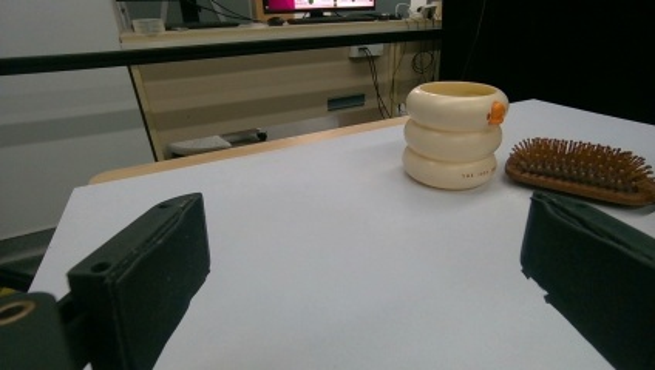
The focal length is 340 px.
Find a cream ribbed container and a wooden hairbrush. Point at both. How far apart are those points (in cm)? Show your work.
Cream ribbed container: pixel (456, 108), depth ≈ 31.8 cm
Wooden hairbrush: pixel (587, 170), depth ≈ 33.6 cm
Offset in the image plane ≈ 15.2 cm
Depth offset = 33.6 − 31.8 = 1.8 cm
Total distance = √(offset in the image plane² + depth offset²) = √(15.2² + 1.8²) = 15.3 cm
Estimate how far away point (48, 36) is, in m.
1.097
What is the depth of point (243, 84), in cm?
143.9
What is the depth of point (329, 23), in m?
1.659
